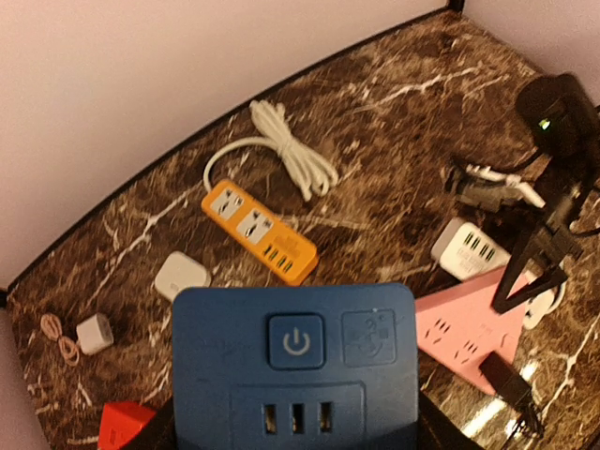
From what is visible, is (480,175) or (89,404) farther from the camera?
(89,404)

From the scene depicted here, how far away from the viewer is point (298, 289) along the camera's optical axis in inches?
2.83

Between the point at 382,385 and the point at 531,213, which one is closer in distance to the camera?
the point at 382,385

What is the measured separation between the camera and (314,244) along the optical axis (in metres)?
0.39

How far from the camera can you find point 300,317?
70 mm

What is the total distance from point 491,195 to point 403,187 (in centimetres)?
15.4

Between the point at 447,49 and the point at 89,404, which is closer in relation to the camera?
the point at 89,404

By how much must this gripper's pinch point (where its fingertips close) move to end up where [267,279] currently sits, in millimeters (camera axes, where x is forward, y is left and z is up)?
(285, 31, -9)

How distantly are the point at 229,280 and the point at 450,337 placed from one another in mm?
257

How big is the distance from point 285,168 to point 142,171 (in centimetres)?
25.0

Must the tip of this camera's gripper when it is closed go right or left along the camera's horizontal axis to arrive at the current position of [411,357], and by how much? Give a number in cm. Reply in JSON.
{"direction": "right", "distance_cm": 2.6}

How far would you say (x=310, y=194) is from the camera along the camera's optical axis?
37.7 cm

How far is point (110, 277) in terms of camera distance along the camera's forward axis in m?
0.41

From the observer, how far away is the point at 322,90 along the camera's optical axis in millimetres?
485

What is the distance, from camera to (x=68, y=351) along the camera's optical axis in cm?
35.8

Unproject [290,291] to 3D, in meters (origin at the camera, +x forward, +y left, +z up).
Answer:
(0.072, 0.000, -0.015)

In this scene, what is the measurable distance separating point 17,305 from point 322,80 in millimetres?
671

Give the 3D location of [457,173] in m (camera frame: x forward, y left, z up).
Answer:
(0.256, -0.147, 0.046)

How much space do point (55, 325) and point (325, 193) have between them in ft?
1.44

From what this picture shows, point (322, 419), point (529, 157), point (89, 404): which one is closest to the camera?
point (322, 419)

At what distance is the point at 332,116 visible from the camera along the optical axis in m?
0.46

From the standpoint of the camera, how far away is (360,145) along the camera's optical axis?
0.43m

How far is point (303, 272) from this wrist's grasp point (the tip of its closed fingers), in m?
0.26

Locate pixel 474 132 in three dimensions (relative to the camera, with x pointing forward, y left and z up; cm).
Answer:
(41.6, -27.4, 14.0)

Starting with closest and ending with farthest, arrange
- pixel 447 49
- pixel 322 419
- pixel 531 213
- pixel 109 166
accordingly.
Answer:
pixel 322 419, pixel 531 213, pixel 109 166, pixel 447 49

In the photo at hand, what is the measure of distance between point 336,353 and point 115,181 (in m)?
0.52

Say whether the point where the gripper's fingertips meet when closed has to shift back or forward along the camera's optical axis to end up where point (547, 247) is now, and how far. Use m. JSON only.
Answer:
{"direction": "forward", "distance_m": 0.125}
